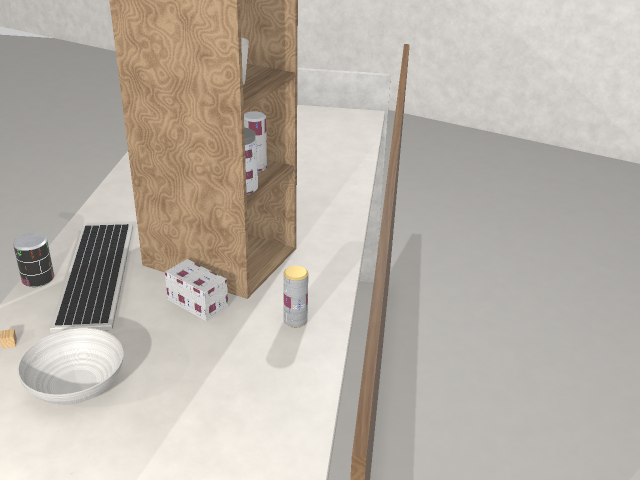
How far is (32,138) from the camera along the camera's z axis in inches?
167.60

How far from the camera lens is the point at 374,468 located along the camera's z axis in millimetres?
2277

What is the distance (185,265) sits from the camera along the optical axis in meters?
1.691

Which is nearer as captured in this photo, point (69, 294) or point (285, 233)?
point (69, 294)

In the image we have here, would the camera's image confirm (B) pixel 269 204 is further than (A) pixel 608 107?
No

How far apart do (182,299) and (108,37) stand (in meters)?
4.441

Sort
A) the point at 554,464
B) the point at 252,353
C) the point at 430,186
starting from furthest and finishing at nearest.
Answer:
the point at 430,186 → the point at 554,464 → the point at 252,353

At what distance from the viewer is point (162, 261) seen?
5.869ft

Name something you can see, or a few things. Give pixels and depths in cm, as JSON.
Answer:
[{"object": "bowl", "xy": [71, 365], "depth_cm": 150.5}, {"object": "block", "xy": [8, 338], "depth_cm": 154.5}]

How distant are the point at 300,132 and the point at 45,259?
42.20 inches

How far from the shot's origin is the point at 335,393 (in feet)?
4.800

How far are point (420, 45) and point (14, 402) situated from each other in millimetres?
3560

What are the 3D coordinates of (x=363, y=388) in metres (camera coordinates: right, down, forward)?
(0.066, 0.225, 1.126)

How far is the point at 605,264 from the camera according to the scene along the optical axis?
3272 mm

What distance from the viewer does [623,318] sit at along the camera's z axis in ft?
9.658

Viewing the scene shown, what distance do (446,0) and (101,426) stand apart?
352.2 cm

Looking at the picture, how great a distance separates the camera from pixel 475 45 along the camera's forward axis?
428.3 cm

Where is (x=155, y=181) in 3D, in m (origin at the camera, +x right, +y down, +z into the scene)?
(-0.369, -0.131, 1.673)
